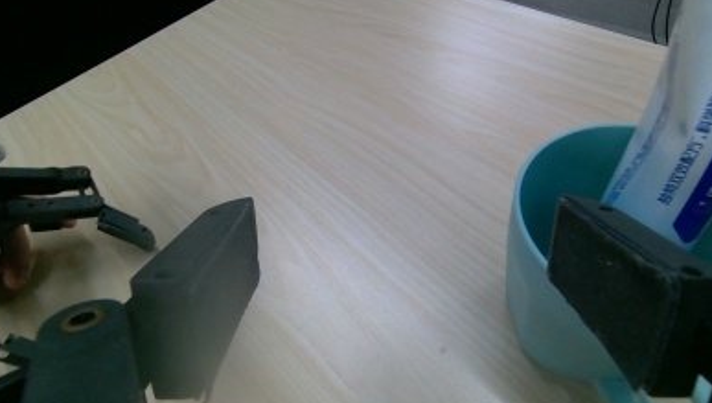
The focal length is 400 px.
pixel <43, 207> range from camera: 257 millimeters
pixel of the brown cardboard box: brown cardboard box not found
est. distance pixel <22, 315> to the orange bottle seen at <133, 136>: can't see any orange bottle
tube position in the image: <707, 113>
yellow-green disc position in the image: no yellow-green disc in view
